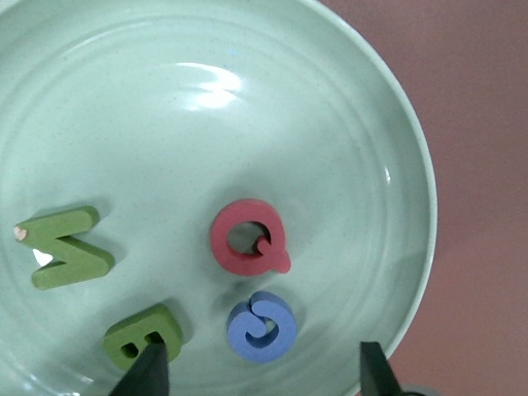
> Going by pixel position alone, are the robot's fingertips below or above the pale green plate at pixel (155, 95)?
below
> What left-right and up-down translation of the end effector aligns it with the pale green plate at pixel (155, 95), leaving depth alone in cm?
left: 4.2 and up: 10.6
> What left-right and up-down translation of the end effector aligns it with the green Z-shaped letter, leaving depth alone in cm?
left: 7.7 and up: 3.8
